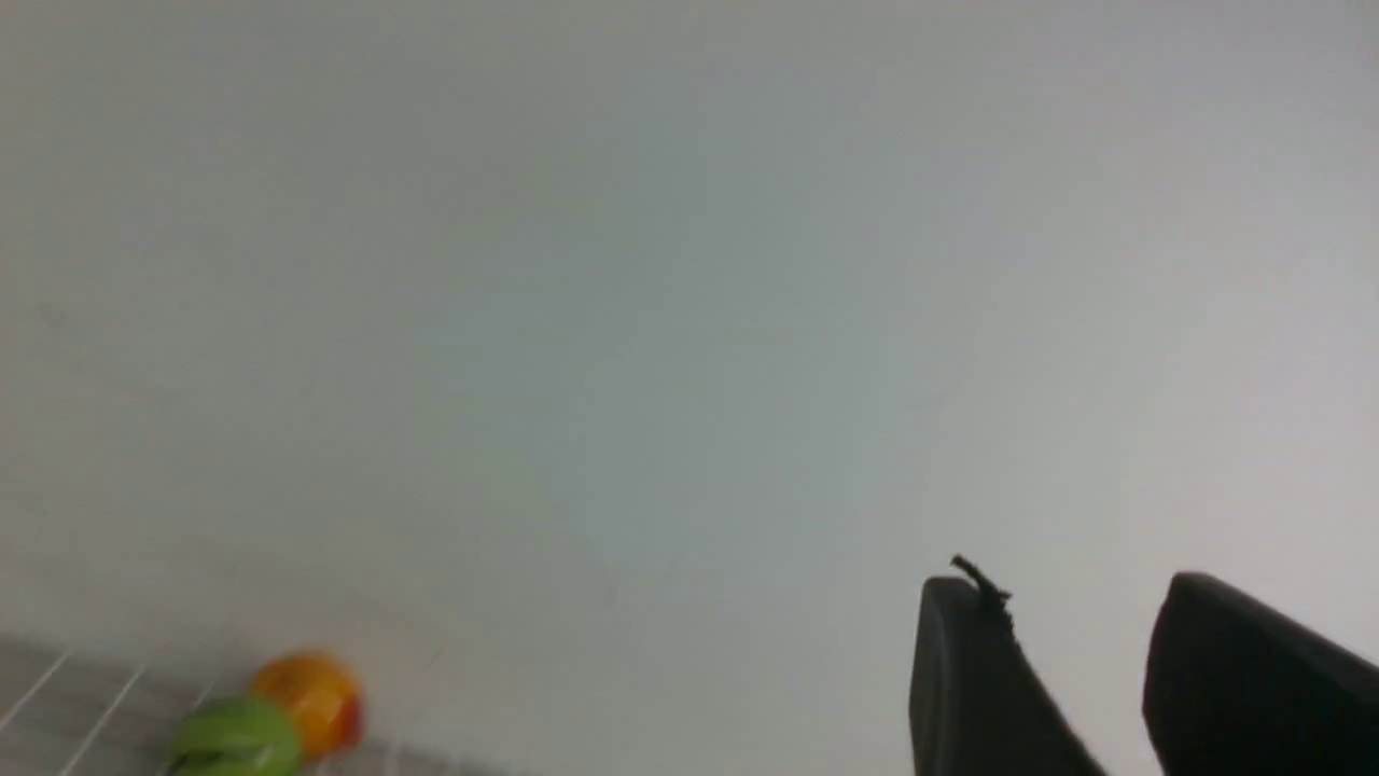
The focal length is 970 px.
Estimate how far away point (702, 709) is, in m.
0.583
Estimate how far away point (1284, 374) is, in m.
0.540
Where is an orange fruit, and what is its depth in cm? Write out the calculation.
Location: (307, 701)
Edges: (291, 720), (351, 670)
Size in pixels = √((351 − 291)² + (720 − 670)²) = 78 px
Physical size ≈ 4.2 cm
Distance from the camera = focal length × physical size ÷ size in pixels = 970 × 4.2 ÷ 78 = 52.2 cm
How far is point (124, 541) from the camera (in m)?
0.520
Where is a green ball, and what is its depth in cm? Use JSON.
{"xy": [232, 738], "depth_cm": 48.7}
